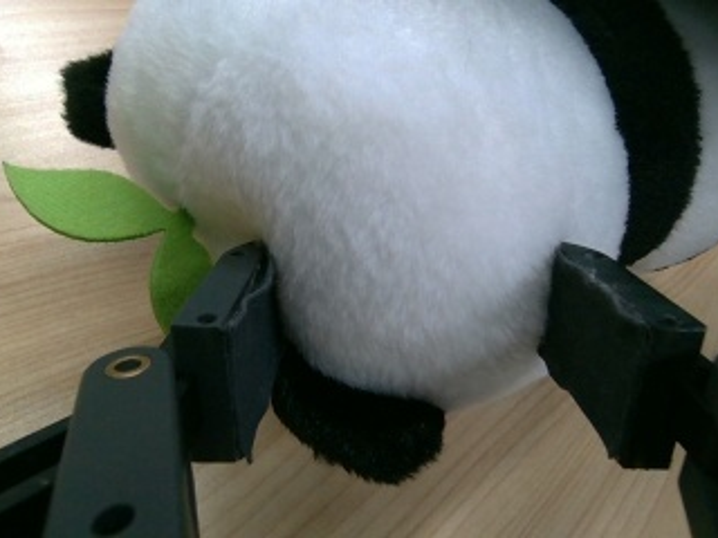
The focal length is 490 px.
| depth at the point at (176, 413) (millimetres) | 58 |
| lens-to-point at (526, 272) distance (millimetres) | 82 |
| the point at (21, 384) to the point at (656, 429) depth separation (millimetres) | 68 |
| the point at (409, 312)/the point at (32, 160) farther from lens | point at (32, 160) |
